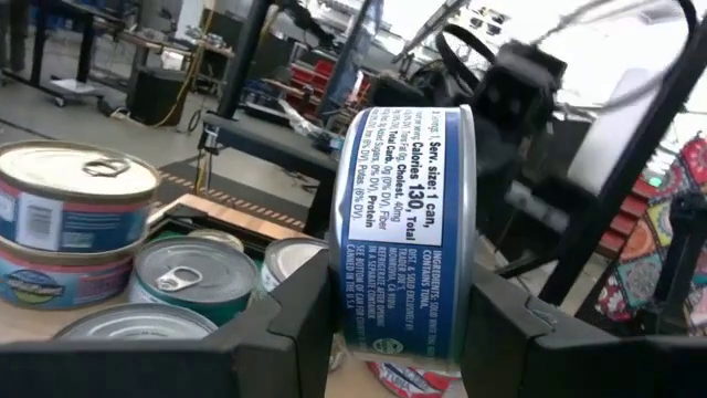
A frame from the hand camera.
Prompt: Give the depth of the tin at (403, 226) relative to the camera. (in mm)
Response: 82 millimetres

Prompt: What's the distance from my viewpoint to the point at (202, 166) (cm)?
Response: 106.0 centimetres

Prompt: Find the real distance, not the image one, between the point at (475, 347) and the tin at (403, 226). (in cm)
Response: 3.1 centimetres

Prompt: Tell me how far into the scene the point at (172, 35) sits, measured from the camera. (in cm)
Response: 433.5 centimetres

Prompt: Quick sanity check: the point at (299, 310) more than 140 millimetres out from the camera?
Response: No

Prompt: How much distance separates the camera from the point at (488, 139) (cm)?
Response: 27.2 centimetres

